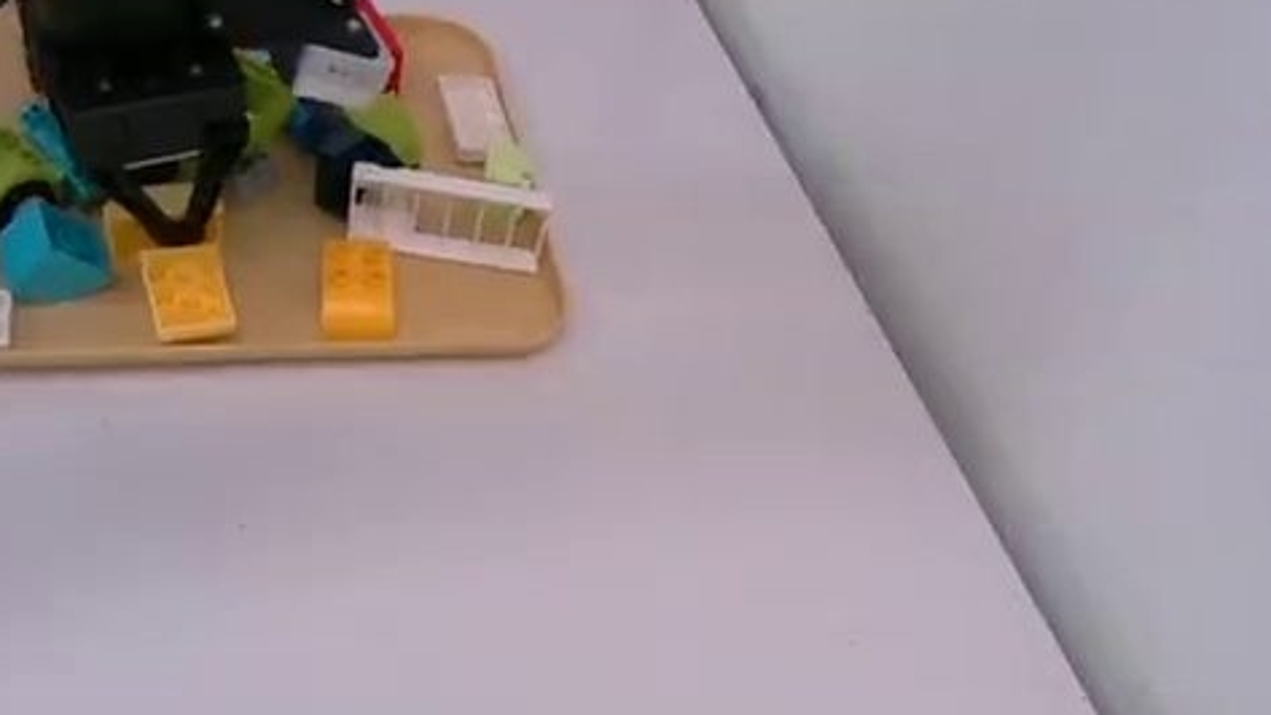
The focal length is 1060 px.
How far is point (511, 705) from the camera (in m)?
0.402
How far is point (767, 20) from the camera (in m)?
0.723
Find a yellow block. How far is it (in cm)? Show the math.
Location: (192, 305)
Endpoints: (148, 301), (227, 283)
Apparent size = √((227 − 148)² + (301 − 283)²) = 81 px
True size ≈ 3.3 cm
Distance from the camera = focal length × true size ÷ apparent size = 1060 × 3.3 ÷ 81 = 43.2 cm
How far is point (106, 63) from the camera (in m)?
0.380
